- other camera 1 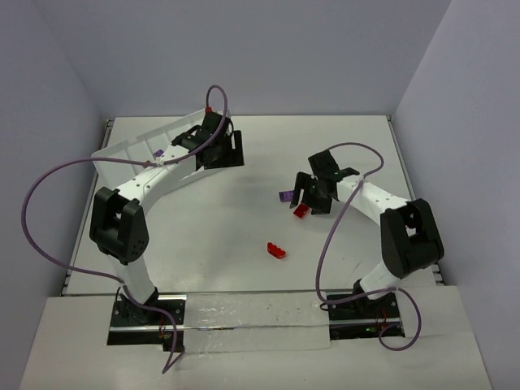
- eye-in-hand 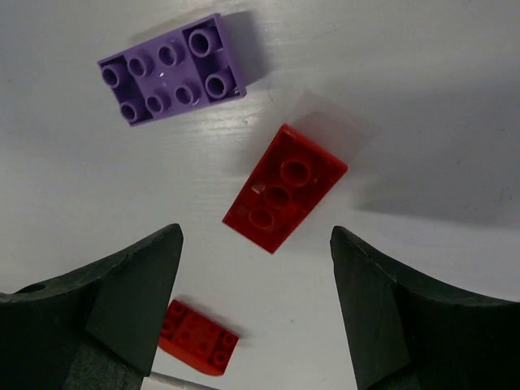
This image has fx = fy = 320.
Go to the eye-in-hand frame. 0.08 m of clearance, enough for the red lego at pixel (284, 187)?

Yes

